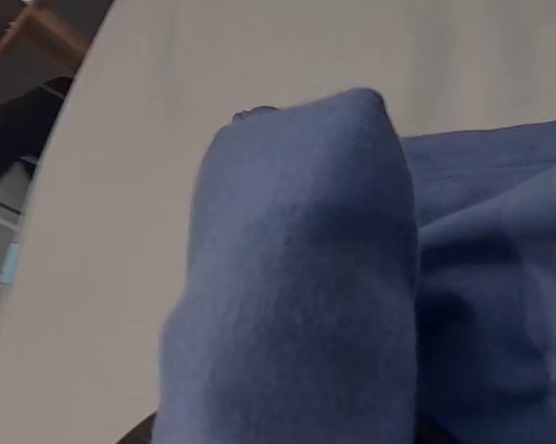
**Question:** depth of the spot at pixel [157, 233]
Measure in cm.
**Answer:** It's about 25.3 centimetres away.

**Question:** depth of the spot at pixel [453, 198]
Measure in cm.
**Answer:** It's about 13.5 centimetres away.

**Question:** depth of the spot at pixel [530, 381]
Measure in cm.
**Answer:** It's about 9.8 centimetres away.

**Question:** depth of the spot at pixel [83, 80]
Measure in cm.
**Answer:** It's about 50.5 centimetres away.

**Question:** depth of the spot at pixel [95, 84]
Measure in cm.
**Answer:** It's about 46.3 centimetres away.

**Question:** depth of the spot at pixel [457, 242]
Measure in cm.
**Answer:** It's about 12.0 centimetres away.

